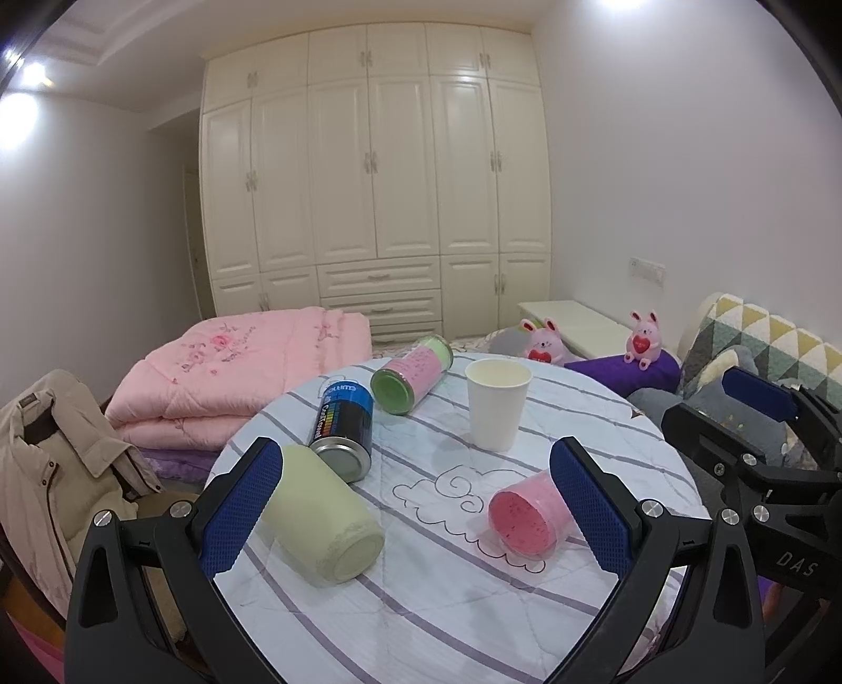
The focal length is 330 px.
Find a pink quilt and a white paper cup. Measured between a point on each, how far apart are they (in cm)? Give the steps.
Pink quilt: pixel (197, 388), depth ≈ 79.7 cm
White paper cup: pixel (492, 416), depth ≈ 32.0 cm
Difference across the image ≈ 71.8 cm
Depth difference = 79.7 - 32.0 = 47.7 cm
Straight-line distance = √(difference across the image² + depth difference²) = √(71.8² + 47.7²) = 86.2 cm
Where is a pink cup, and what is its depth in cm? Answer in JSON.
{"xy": [530, 516], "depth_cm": 20.0}
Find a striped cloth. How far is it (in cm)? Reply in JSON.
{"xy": [445, 606], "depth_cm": 17.4}
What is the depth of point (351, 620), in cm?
16.3
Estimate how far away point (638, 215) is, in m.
1.130
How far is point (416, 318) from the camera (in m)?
2.154
